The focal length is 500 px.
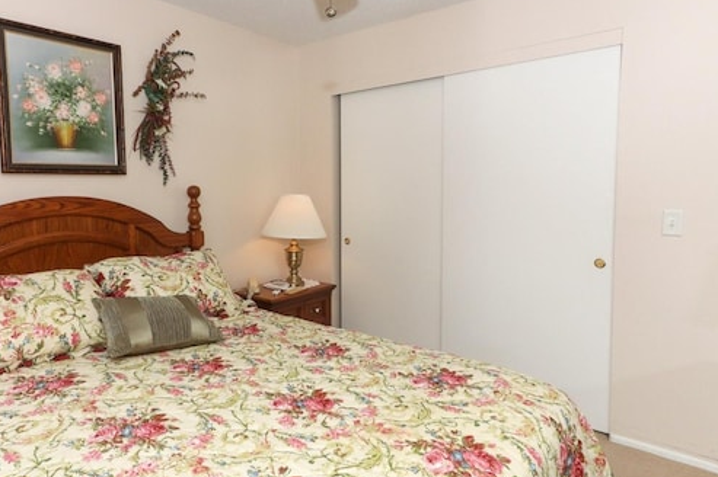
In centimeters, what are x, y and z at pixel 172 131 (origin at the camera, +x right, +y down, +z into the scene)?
(-107, -62, 277)

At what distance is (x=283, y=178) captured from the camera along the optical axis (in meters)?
3.55

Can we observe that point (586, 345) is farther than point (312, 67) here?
No

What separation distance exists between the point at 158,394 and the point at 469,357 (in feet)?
6.47

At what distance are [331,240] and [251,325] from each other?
1.36 meters

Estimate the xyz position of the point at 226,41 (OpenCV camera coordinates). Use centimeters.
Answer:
(-84, -124, 304)

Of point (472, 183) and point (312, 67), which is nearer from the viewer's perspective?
point (472, 183)

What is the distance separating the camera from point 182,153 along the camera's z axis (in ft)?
9.31

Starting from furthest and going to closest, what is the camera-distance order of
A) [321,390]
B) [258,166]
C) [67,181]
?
1. [258,166]
2. [67,181]
3. [321,390]

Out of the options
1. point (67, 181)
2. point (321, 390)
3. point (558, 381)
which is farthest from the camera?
point (558, 381)

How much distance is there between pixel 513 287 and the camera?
9.25 feet

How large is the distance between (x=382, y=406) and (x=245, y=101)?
7.82 feet

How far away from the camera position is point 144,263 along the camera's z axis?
2.21m

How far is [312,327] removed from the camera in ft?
7.42

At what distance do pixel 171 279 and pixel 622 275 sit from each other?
84.1 inches

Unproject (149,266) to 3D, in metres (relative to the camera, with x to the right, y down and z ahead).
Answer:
(-0.96, 0.13, 2.21)

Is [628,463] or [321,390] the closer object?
[321,390]

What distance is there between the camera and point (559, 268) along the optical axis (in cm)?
266

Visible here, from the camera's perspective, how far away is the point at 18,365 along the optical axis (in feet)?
5.42

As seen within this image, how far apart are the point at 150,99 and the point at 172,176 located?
447mm

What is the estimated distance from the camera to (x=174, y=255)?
2490 millimetres

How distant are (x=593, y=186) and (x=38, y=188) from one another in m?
2.67

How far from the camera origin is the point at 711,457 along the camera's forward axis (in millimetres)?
2364
